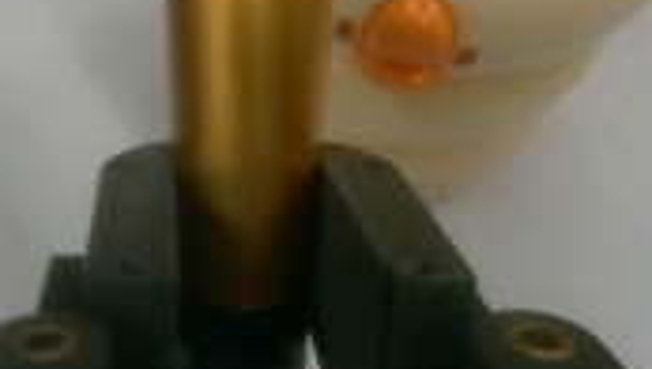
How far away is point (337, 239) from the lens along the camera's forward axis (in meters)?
0.080

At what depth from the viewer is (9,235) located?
0.693 feet

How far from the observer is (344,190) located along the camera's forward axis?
0.262 ft

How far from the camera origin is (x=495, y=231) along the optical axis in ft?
0.776

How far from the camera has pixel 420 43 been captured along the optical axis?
0.493 feet

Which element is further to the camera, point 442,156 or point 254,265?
point 442,156

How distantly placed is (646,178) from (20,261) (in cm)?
17.6

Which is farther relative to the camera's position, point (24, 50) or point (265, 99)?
point (24, 50)

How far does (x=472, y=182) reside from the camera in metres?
0.241

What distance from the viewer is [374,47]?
15.2 cm

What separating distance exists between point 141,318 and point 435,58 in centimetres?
10.0

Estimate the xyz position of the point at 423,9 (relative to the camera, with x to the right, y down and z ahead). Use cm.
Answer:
(1.6, -3.1, 14.7)

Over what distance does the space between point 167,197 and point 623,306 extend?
18.4cm

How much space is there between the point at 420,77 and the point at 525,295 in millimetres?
95

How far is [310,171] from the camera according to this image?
83 millimetres

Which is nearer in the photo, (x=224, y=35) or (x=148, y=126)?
(x=224, y=35)

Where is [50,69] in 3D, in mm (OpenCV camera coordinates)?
(-82, -34, 233)

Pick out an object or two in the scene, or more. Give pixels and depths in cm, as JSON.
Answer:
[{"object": "makeup brush", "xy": [246, 43], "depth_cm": 7.6}, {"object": "small orange knob", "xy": [408, 35], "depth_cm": 14.9}]
